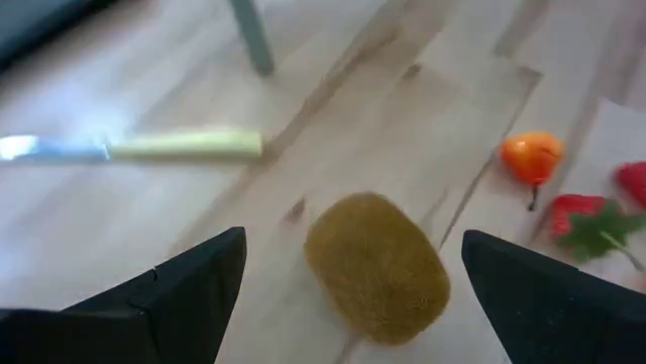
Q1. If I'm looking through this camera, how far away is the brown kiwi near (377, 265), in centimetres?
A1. 13.8 cm.

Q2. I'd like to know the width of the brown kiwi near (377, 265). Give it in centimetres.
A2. 5.1 cm.

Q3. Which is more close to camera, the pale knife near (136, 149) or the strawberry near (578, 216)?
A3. The strawberry.

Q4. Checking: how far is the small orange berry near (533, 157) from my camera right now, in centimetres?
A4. 18.9 cm.

